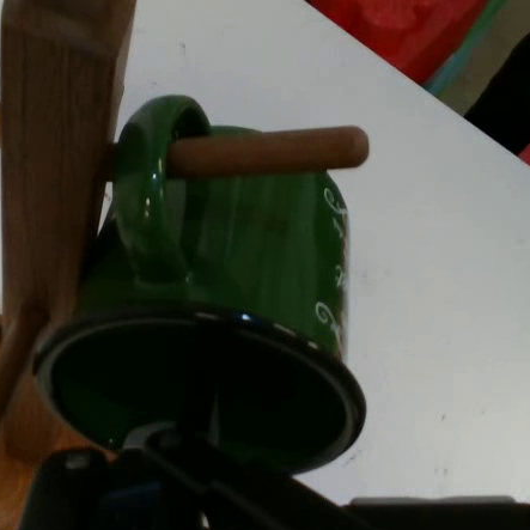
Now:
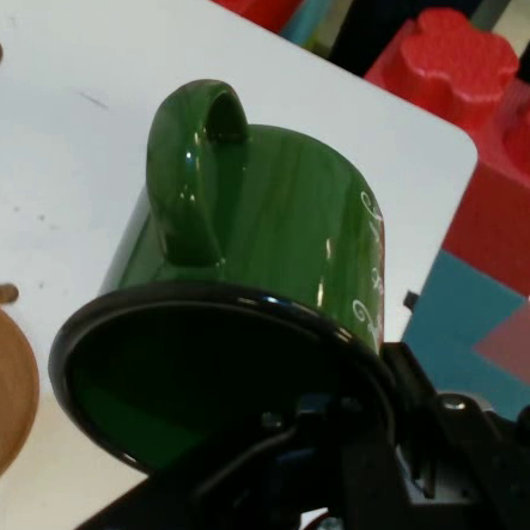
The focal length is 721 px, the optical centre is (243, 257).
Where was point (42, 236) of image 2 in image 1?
hidden
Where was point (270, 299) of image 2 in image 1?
moved
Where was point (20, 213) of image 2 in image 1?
hidden
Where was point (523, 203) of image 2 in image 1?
out of view
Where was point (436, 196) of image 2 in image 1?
out of view
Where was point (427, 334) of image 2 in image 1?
hidden
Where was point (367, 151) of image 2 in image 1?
out of view
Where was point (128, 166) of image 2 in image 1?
hidden
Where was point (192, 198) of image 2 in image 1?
moved
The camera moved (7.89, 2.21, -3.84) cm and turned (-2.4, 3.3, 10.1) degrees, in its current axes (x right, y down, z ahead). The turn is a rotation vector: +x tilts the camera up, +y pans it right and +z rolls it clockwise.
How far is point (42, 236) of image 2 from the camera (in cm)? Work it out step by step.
In image 1: hidden, so can't triangulate
Depth by eye ≈ 51.6 cm
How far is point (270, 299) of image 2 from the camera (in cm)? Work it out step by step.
In image 1: it moved, so can't triangulate
Depth by eye ≈ 14.3 cm
